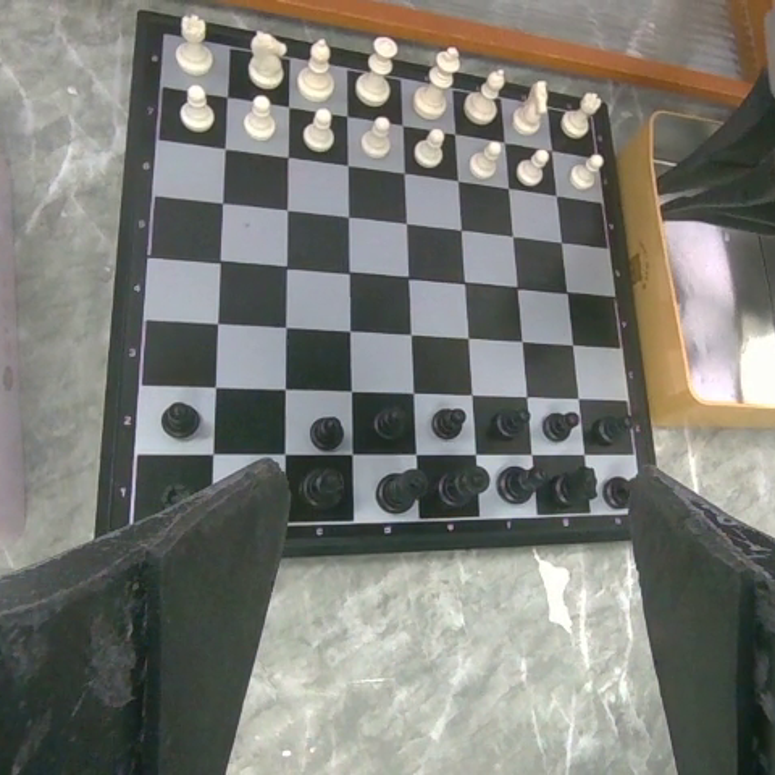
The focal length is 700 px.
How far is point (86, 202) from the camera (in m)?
0.341
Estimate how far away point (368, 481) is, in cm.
33.5
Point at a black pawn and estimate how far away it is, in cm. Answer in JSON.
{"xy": [180, 415], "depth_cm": 30.7}
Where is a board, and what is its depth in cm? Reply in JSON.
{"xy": [346, 283], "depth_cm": 36.0}
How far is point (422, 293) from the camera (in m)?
0.373
